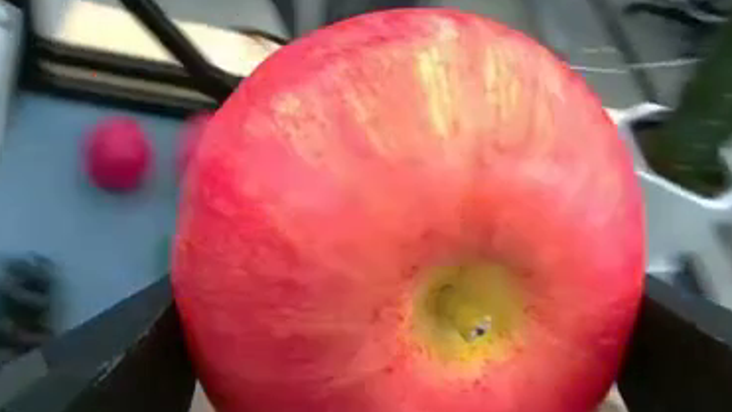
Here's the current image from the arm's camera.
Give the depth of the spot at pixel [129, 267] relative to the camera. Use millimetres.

533

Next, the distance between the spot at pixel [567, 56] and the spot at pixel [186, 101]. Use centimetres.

232.0

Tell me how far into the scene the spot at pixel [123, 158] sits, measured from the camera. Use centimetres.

55.7

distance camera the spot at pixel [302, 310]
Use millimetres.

77

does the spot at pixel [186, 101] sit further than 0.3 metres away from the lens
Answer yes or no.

yes

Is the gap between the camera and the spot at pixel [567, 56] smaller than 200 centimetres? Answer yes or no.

no

